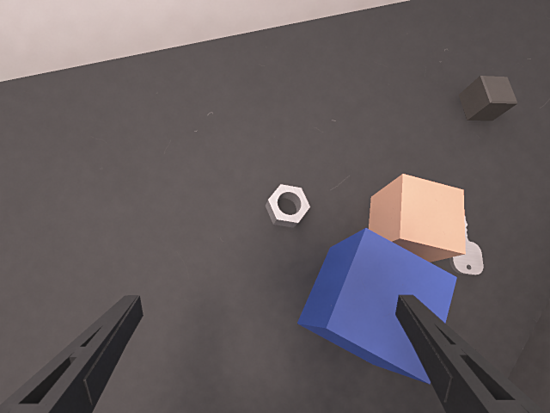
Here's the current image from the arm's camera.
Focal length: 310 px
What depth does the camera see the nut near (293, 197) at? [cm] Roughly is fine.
22 cm
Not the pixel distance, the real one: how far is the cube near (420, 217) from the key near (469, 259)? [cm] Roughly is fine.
8 cm
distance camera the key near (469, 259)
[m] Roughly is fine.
0.23 m
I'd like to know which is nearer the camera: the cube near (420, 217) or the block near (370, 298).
the block
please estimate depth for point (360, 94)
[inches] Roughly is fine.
11 in
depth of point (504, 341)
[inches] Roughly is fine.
9 in
